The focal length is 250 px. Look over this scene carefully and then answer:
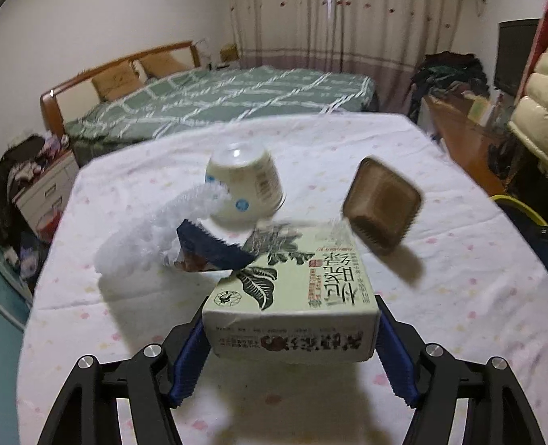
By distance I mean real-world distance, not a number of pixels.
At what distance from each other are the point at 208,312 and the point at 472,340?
0.631ft

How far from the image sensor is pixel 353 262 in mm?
114

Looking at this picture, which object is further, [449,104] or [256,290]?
[449,104]

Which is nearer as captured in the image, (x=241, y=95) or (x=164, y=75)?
(x=241, y=95)

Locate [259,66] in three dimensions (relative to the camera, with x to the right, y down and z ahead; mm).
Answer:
(-219, -2113, 2868)

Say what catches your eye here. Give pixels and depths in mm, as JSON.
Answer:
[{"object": "flat cardboard box", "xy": [292, 296], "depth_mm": 95}]

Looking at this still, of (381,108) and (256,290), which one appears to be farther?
(381,108)

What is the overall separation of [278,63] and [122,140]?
97.83 inches

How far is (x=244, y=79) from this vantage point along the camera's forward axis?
1.77m

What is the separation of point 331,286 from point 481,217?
276 millimetres

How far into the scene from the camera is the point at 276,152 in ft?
1.13

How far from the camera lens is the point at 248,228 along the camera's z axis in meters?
0.24

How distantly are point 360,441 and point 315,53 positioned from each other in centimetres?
332.0

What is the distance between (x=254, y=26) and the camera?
8.293 feet

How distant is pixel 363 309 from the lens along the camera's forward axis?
0.08 metres

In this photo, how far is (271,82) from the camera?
1.62m

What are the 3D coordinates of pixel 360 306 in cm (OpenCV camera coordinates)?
(3.3, 3.1, 8.6)

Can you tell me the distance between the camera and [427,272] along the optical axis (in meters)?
0.18
